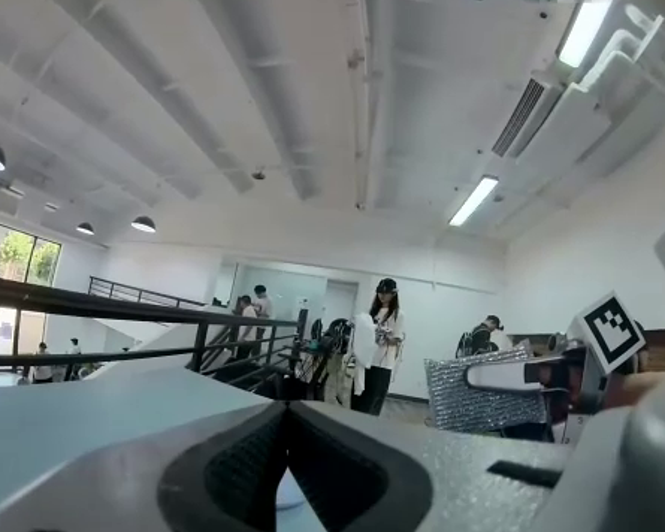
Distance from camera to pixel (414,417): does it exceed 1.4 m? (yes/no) Yes.
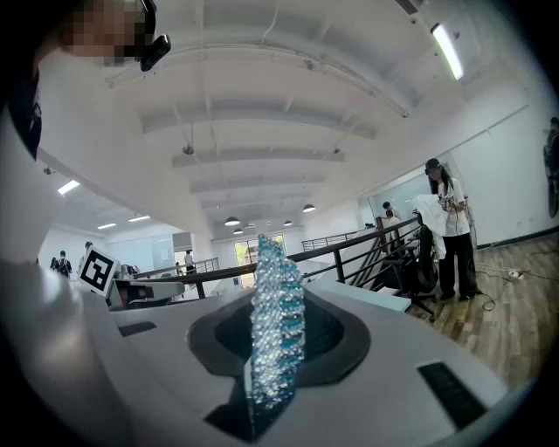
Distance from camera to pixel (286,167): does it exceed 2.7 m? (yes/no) Yes.
